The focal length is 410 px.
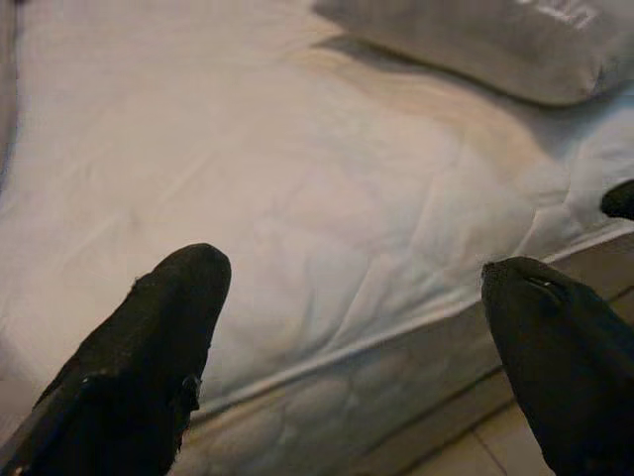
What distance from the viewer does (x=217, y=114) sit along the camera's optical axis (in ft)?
1.614

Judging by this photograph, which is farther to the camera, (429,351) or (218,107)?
(218,107)

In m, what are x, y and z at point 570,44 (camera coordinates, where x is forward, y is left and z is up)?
(0.378, -0.232, 0.183)

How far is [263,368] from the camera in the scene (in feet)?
0.995

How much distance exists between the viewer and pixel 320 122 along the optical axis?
466 mm

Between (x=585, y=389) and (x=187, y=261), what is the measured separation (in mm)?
77

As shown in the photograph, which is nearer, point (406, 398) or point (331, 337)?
point (331, 337)

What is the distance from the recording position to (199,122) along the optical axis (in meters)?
0.481

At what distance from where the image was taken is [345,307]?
0.327m

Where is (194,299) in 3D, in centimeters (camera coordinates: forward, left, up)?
(8.0, 2.5, -1.2)

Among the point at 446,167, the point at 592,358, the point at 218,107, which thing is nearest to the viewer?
the point at 592,358

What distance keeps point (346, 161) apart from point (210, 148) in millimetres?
150

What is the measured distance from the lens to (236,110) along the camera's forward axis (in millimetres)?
495

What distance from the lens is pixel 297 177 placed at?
398 mm

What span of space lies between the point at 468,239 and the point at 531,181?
0.330 feet

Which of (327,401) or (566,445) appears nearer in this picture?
(566,445)

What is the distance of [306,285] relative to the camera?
1.067 ft

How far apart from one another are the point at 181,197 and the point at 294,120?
166mm

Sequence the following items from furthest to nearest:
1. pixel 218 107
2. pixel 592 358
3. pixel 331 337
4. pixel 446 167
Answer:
1. pixel 218 107
2. pixel 446 167
3. pixel 331 337
4. pixel 592 358

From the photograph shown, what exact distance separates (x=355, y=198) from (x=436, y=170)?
92 millimetres

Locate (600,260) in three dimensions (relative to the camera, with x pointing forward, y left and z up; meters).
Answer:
(0.448, -0.309, -0.024)

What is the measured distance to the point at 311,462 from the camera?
0.393m
